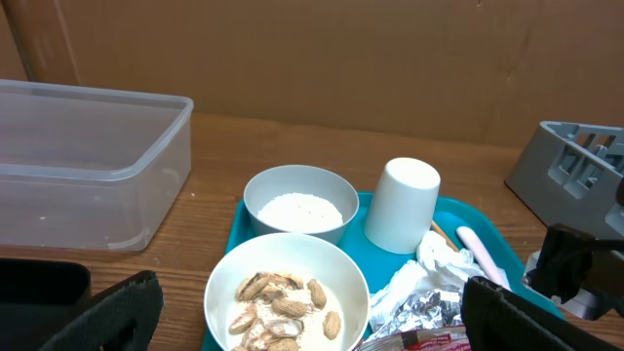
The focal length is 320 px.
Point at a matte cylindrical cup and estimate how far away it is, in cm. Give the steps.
Pixel: (397, 225)
Opposite edges: (390, 250), (416, 160)
Size in the image = √((416 − 390)² + (250 − 160)²) = 94 px
Actual size ≈ 10.0 cm
Depth = focal length × actual size ÷ size in the image = 320 × 10.0 ÷ 94 = 34.0 cm
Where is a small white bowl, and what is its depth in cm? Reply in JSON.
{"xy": [291, 253], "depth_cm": 28.2}
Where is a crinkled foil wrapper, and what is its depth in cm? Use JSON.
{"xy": [430, 311], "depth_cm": 24.8}
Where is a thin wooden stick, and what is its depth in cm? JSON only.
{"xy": [439, 230], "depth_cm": 35.5}
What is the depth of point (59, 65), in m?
0.573
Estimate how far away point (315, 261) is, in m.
0.280
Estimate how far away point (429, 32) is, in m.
0.523
